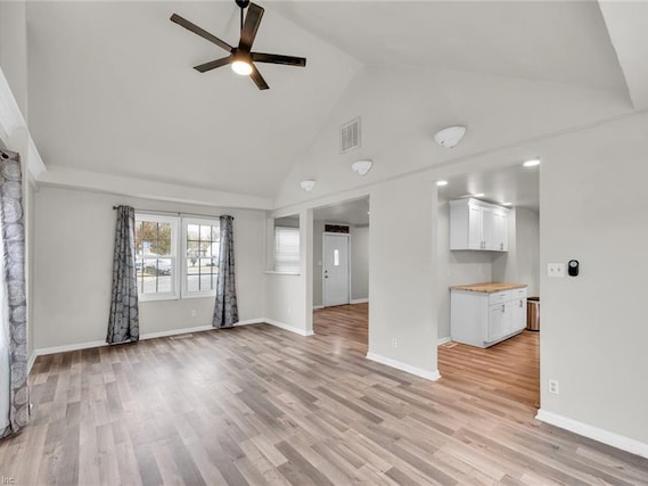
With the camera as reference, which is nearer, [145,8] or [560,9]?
[560,9]

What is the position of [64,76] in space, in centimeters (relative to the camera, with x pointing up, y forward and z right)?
(169, 339, -263)

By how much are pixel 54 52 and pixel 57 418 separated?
3299mm

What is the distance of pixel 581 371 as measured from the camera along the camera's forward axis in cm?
233

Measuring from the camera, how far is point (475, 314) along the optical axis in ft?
15.2

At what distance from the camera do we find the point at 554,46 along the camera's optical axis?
201 centimetres

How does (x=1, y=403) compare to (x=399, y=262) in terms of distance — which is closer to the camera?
(x=1, y=403)

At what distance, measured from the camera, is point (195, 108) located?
4120mm

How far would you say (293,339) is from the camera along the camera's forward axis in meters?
5.18

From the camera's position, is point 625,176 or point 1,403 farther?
point 1,403

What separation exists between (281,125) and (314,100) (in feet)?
2.07

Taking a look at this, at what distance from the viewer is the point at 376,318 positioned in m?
4.10

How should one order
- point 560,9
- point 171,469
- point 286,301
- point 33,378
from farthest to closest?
point 286,301
point 33,378
point 171,469
point 560,9

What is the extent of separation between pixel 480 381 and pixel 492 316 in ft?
5.09

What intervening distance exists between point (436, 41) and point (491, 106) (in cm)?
77

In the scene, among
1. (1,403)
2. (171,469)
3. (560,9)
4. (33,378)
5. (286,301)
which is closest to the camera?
(560,9)

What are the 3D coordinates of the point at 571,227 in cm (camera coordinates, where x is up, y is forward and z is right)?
(12, 238, 190)

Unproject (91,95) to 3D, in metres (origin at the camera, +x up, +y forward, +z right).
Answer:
(1.63, 3.66, -2.54)

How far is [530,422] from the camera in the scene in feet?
8.21

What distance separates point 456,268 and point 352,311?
3378mm

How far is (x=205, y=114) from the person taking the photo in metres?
4.24

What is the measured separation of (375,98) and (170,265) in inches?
170

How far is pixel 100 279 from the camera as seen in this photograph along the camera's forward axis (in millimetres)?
5025
